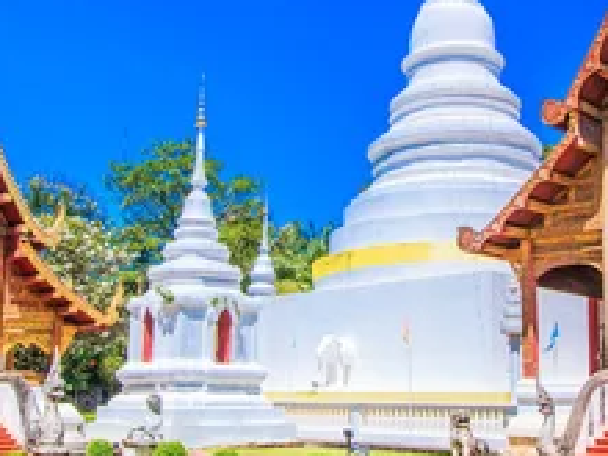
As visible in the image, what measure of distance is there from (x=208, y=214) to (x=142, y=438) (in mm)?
10436

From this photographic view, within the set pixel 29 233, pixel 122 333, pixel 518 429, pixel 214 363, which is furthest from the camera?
pixel 122 333

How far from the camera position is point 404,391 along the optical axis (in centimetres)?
2959

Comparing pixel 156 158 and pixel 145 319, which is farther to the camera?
pixel 156 158

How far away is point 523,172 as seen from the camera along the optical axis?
3251 cm

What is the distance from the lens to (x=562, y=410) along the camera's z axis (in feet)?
56.7

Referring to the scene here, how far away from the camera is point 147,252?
46794mm

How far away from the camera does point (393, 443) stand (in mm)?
25931

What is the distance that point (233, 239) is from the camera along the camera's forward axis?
5066 cm

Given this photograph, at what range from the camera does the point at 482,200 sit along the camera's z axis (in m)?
30.6

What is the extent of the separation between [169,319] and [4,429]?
6.45 m

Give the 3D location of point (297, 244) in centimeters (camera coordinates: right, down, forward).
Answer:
(-34, 85, 5860)

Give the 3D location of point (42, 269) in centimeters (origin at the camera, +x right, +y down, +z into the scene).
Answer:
(-551, 84, 2262)

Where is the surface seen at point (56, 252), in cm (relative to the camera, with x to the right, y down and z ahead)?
(-974, 91, 4214)

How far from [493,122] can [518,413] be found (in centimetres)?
1639

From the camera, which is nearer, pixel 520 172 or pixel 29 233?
pixel 29 233

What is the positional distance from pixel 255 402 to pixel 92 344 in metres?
17.6

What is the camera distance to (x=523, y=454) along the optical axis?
16599 mm

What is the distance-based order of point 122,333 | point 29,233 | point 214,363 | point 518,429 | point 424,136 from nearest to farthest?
point 518,429 → point 29,233 → point 214,363 → point 424,136 → point 122,333

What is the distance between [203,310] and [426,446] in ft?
21.3

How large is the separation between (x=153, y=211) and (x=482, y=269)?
81.5ft

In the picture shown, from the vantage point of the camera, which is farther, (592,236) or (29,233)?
(29,233)

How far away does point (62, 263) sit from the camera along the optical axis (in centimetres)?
4172
